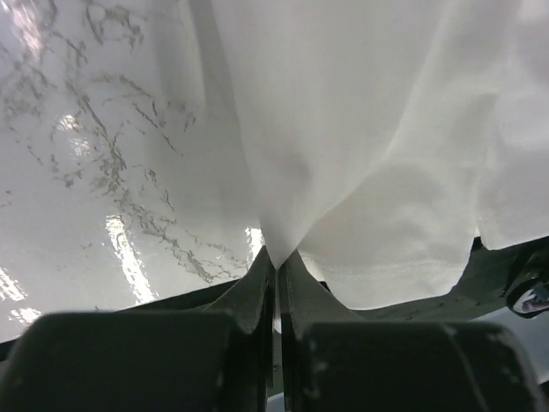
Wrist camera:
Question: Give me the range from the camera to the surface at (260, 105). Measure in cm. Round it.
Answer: 13 centimetres

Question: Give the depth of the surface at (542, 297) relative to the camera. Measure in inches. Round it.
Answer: 13 inches

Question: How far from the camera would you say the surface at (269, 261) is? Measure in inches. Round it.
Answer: 5 inches

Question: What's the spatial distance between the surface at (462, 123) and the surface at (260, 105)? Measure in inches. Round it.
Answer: 4 inches

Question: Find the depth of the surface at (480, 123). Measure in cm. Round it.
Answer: 15 centimetres

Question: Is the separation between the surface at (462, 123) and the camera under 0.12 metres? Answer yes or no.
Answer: no

